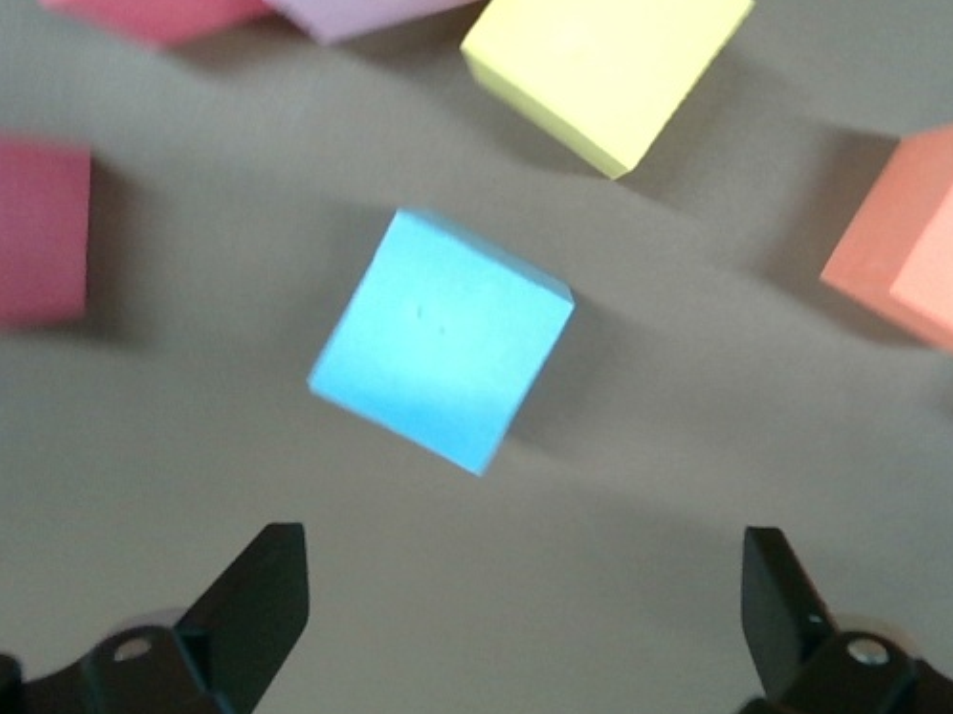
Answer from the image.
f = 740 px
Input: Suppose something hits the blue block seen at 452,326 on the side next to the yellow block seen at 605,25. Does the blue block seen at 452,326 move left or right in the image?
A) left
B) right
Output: A
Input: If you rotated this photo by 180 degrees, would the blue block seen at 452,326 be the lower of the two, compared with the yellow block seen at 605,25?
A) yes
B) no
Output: B
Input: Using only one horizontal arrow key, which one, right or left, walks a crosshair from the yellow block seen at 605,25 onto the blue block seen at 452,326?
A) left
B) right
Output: A
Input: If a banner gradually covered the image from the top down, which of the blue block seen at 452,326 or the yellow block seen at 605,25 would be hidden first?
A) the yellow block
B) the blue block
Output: A
